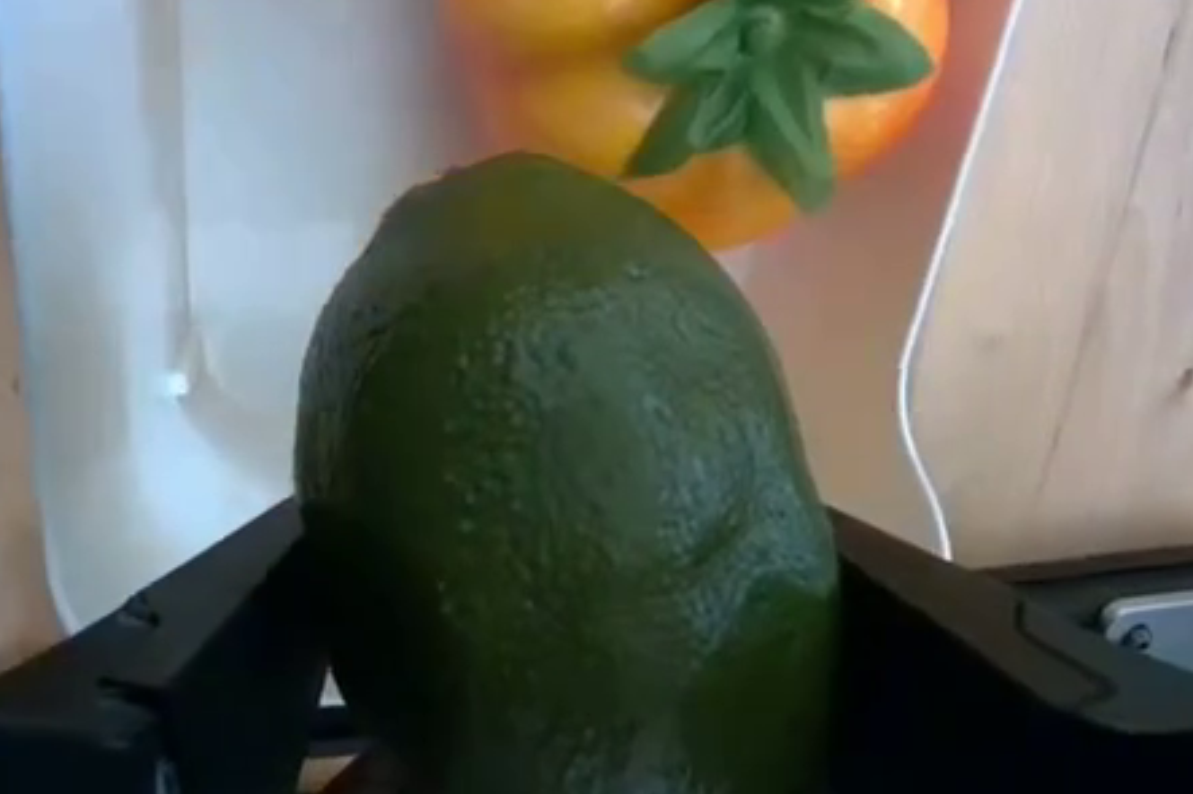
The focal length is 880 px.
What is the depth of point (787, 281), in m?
0.202
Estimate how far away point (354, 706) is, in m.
0.085
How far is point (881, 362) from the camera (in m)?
0.213
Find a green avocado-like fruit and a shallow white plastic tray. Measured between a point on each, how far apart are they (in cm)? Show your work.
Green avocado-like fruit: pixel (569, 523), depth ≈ 7.2 cm
Shallow white plastic tray: pixel (227, 109), depth ≈ 17.0 cm
Difference in the image plane ≈ 8.6 cm
Depth difference = 17.0 - 7.2 = 9.8 cm
Total distance = √(difference in the image plane² + depth difference²) = √(8.6² + 9.8²) = 13.0 cm
